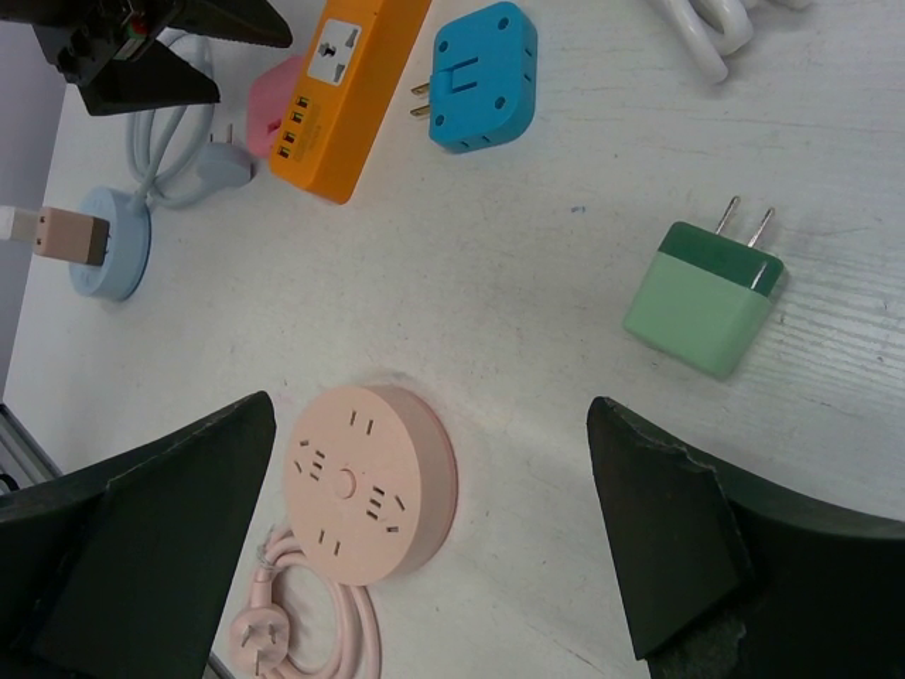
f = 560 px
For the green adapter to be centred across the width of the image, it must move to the left.
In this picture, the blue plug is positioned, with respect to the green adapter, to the left.
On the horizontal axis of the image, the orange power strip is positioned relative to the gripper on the left.
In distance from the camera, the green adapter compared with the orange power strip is closer.
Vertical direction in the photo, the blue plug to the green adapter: down.
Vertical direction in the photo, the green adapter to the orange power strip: up.
